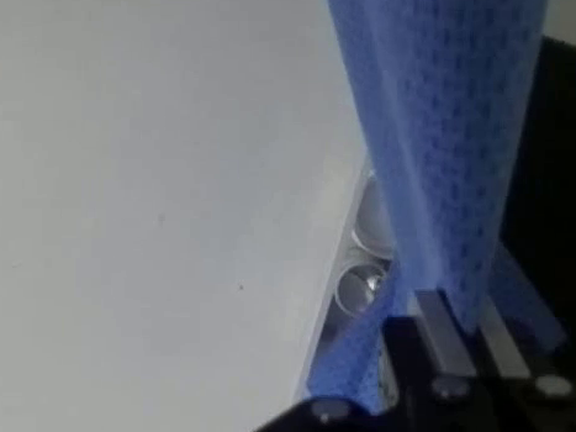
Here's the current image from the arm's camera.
Prompt: Can you tell how far the spot at pixel [162, 364] is from the camera? Reply in plain English.
Response: 0.295 m, roughly.

Prompt: How much is the distance from the spot at pixel [285, 384] to the spot at pixel [225, 294]? Reply in plain English.
Response: I get 0.039 m.

Prompt: Guess how far the spot at pixel [285, 384] is from the lens. Reply in plain English.
Response: Approximately 0.306 m.

Prompt: How far from the camera would you say the spot at pixel [344, 110] is? Reply in plain English.
Response: Somewhere near 0.295 m.

Prompt: how far is the spot at pixel [162, 364] from the spot at pixel [233, 149] in real life
Reply in plain English.
Response: That's roughly 0.074 m.

Prompt: How far away from the viewer does the spot at pixel [233, 149] sit? Reply in plain English.
Response: About 0.290 m from the camera.

